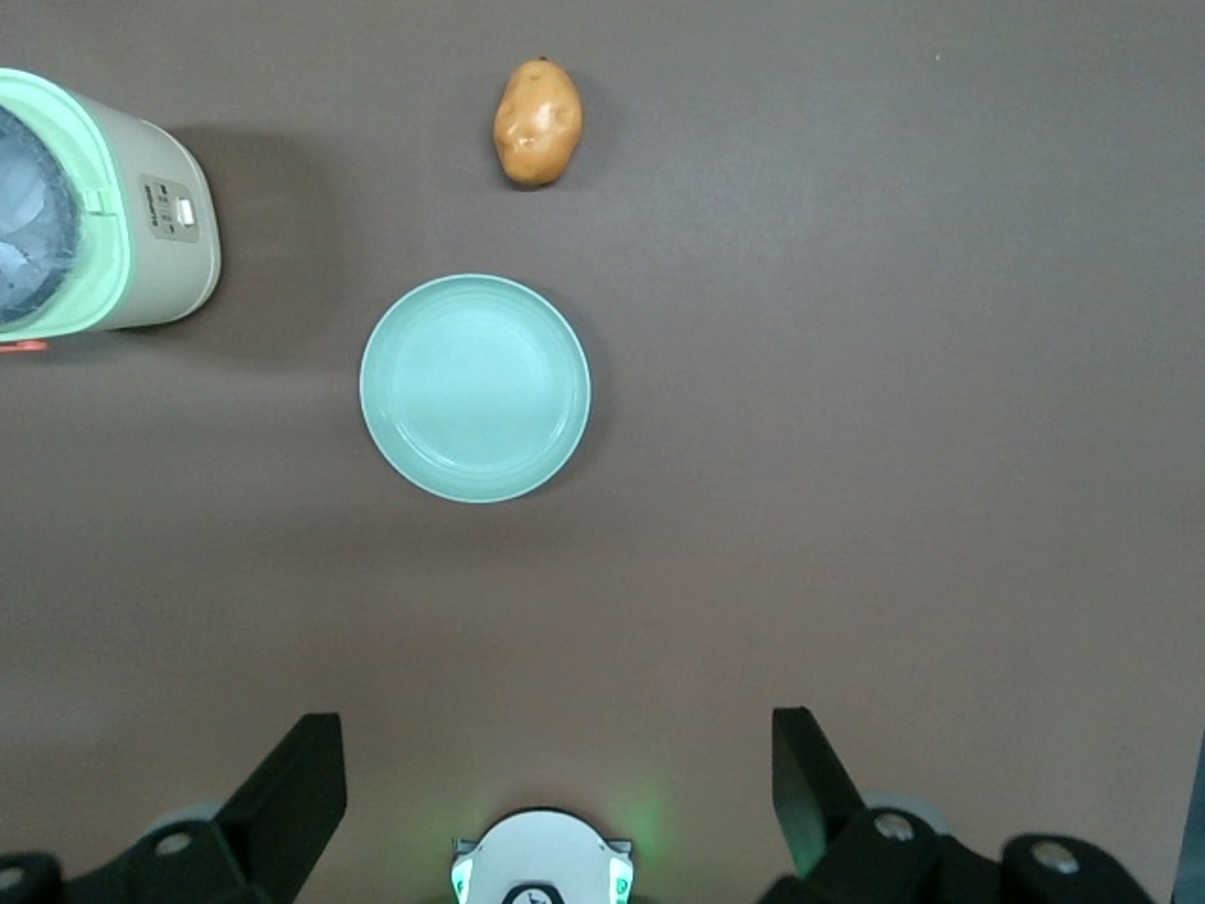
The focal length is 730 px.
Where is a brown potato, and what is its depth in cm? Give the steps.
Position in the image: (537, 121)
Opposite edges: (515, 181), (560, 68)
Apparent span = √((560 − 515)² + (181 − 68)²) = 122 px
Real span ≈ 9.1 cm
Depth = focal length × real span / apparent span = 730 × 9.1 / 122 = 54.5 cm
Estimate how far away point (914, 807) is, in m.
0.75
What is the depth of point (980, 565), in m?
0.69
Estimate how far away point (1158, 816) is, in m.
0.76
